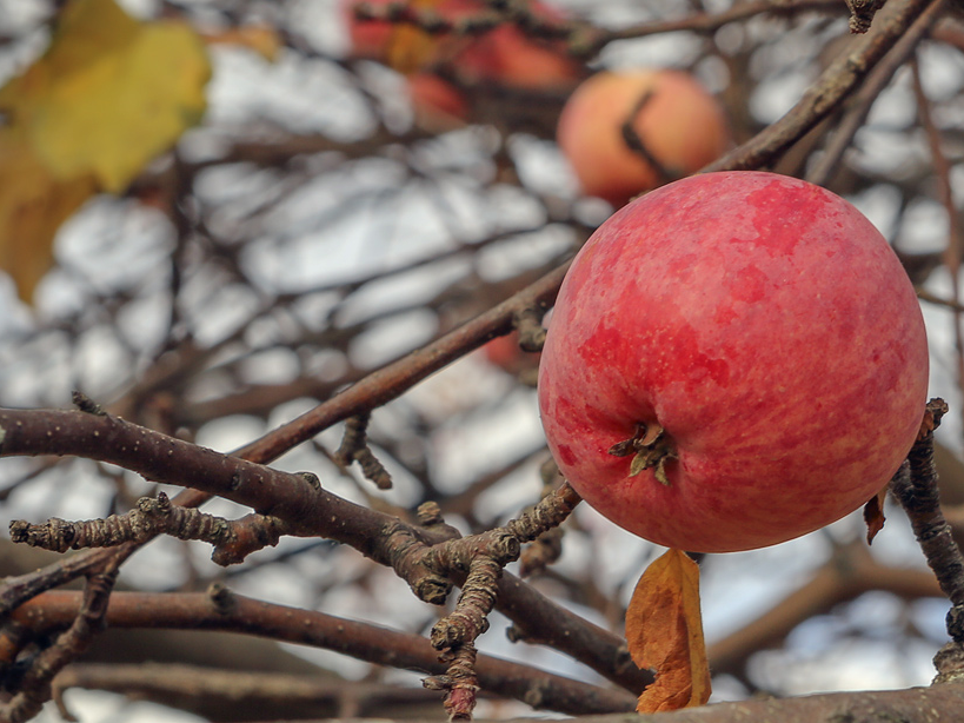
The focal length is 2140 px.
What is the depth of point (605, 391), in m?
0.467
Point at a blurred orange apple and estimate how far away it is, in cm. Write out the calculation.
Position in the image: (652, 121)
Endpoints: (562, 146), (722, 113)
Span in the image = √((722 - 562)² + (146 - 113)²) = 163 px
Real span ≈ 6.4 cm
Depth = focal length · real span / span in the image = 2140 · 6.4 / 163 = 84.0 cm
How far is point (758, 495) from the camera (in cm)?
46.5
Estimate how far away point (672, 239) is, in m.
0.469
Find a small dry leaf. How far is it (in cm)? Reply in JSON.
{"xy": [17, 204], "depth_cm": 74.5}
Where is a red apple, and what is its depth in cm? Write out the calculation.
Position in the image: (733, 364)
Endpoints: (562, 466), (898, 265)
Span in the image = √((898 - 562)² + (466 - 265)²) = 392 px
Real span ≈ 8.5 cm
Depth = focal length · real span / span in the image = 2140 · 8.5 / 392 = 46.4 cm
